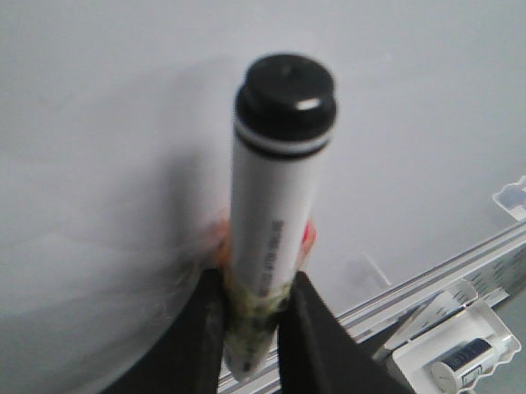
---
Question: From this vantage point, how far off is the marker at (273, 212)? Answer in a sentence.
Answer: The marker at (273, 212) has a depth from the camera of 2.9 inches.

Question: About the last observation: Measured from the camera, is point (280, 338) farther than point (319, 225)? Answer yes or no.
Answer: no

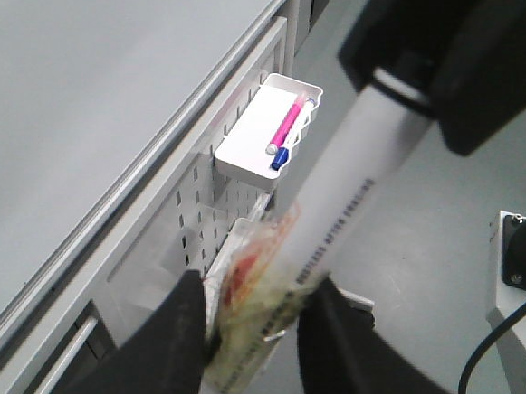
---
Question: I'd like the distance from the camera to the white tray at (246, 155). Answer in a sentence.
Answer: Relative to the camera, the white tray at (246, 155) sits at a depth of 21.3 inches.

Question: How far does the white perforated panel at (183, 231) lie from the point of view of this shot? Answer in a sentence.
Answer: The depth of the white perforated panel at (183, 231) is 20.3 inches.

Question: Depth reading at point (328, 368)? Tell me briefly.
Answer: By my estimate, point (328, 368) is 3.3 inches from the camera.

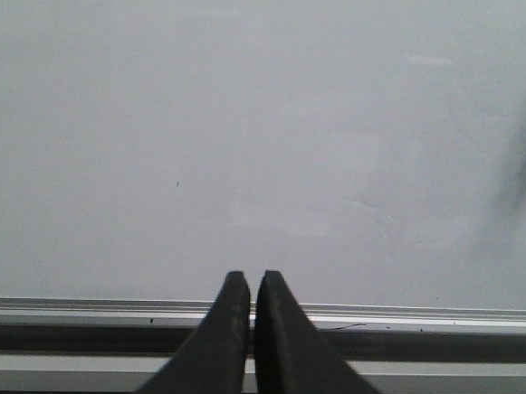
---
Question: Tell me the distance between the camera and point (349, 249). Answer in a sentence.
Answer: Relative to the camera, point (349, 249) sits at a depth of 11.7 inches.

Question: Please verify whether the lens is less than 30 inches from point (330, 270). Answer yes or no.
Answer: yes

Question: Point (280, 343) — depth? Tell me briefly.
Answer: Point (280, 343) appears at a camera distance of 3.1 inches.

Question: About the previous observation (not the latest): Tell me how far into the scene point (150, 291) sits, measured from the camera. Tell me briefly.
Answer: The camera depth at point (150, 291) is 18.8 inches.

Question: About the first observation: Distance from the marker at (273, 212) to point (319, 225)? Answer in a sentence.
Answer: Going straight from point (319, 225) to the marker at (273, 212) covers 3.0 inches.

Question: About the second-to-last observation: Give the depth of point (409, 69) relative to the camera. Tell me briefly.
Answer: The z-distance from the camera to point (409, 69) is 3.2 inches.

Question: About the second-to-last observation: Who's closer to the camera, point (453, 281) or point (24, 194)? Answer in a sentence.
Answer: Between point (453, 281) and point (24, 194), the one more in the foreground is point (24, 194).

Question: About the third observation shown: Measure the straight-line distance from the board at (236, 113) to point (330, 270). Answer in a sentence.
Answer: The 3D distance between the board at (236, 113) and point (330, 270) comes to 4.8 inches.

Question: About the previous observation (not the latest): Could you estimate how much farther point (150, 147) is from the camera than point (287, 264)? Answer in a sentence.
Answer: Taking point (287, 264) as the reference, point (150, 147) is farther away by 10.4 inches.

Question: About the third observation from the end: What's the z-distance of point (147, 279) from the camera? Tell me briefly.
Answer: By my estimate, point (147, 279) is 4.4 inches from the camera.

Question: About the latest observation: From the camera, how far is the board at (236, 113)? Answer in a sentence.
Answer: The estimated depth of the board at (236, 113) from the camera is 10.1 inches.

